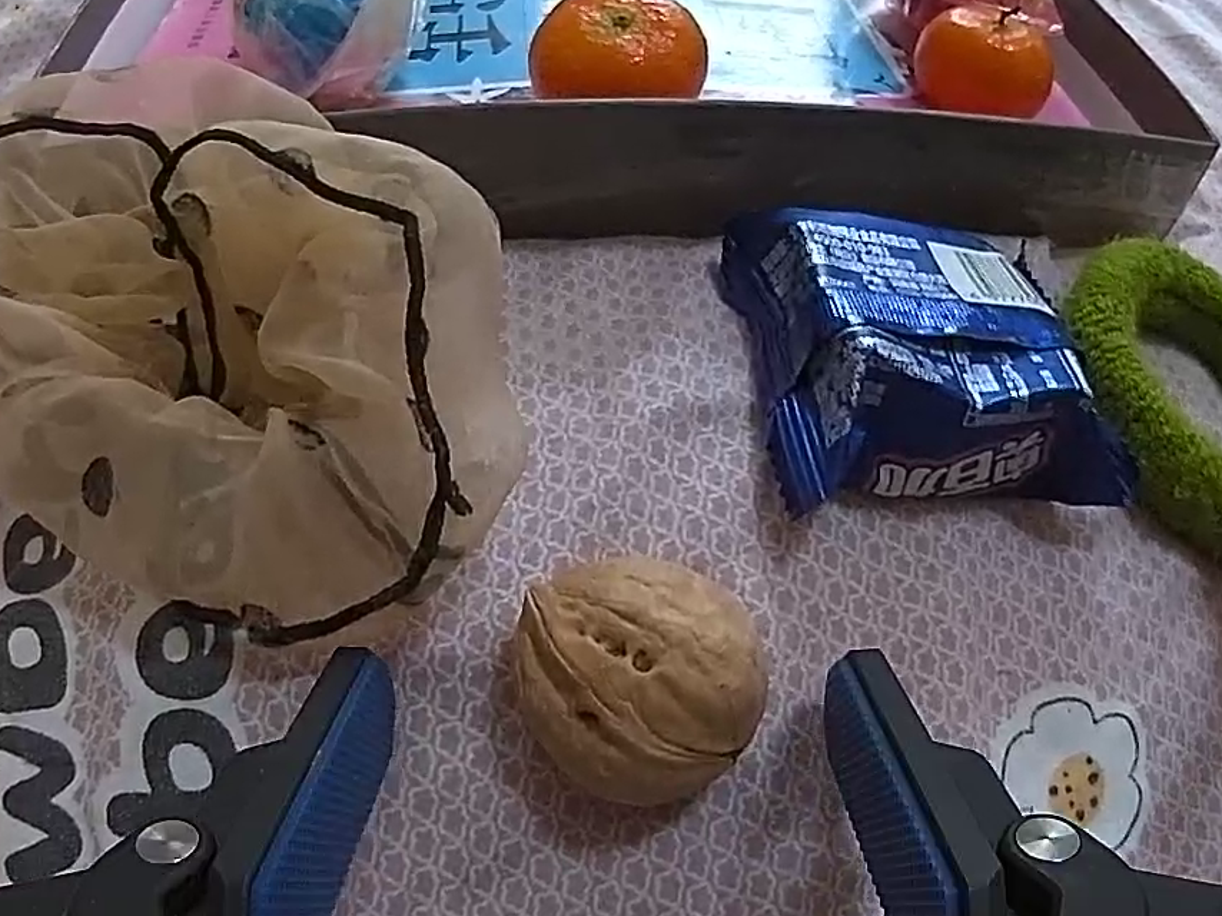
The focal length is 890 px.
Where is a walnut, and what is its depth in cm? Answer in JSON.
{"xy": [638, 681], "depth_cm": 10.4}
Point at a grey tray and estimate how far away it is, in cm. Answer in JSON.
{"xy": [847, 169], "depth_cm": 18.0}
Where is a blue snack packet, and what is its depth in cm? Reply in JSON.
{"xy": [917, 355], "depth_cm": 13.5}
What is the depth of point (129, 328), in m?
0.124
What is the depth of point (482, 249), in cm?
12.6
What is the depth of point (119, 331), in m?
0.122
